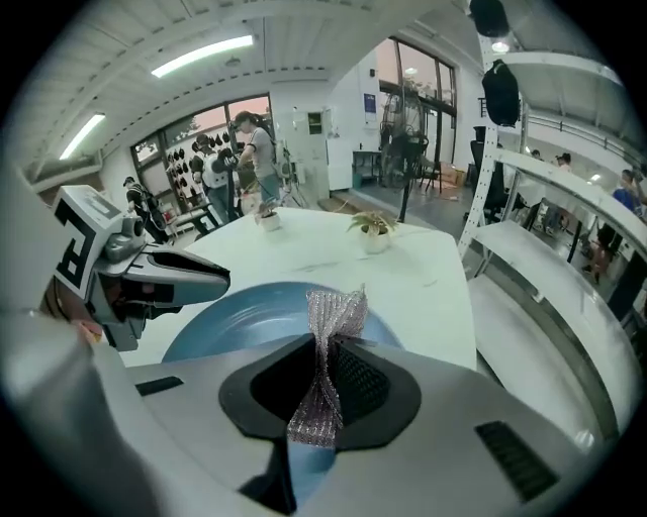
plate (x, y): 242,318
